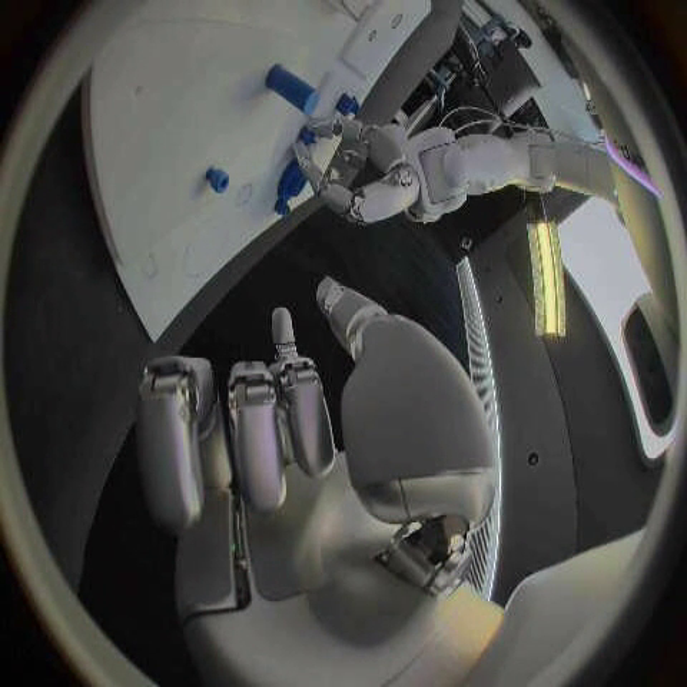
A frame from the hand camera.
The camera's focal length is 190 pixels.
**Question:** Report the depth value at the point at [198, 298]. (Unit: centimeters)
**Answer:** 24 cm from the camera.

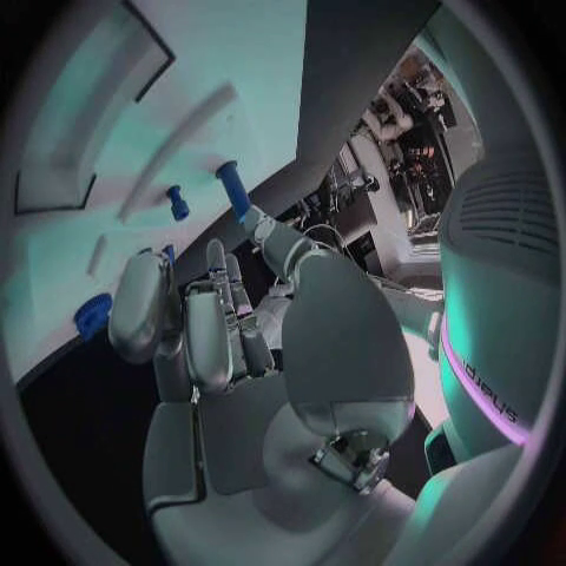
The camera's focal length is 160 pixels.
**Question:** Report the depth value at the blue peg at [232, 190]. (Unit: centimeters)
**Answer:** 12 cm from the camera.

